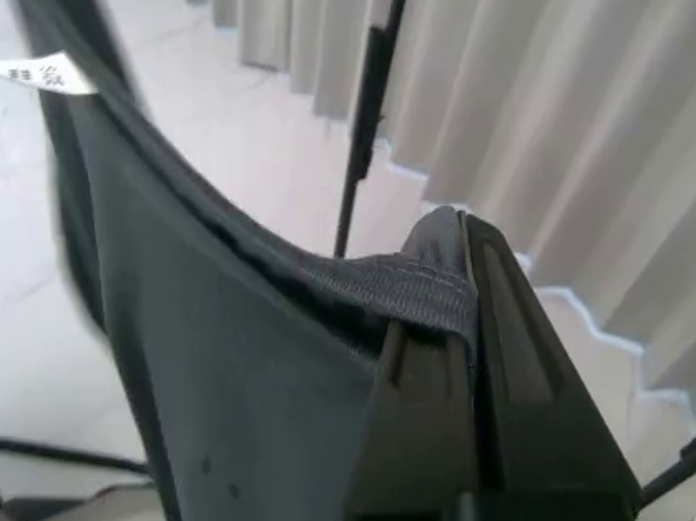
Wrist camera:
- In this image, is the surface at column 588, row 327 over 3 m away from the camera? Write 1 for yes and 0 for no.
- 0
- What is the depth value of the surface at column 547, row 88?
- Close to 1.25 m.
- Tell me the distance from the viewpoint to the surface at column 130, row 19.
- It's 2.15 m away.
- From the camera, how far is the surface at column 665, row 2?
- Maybe 0.97 m.
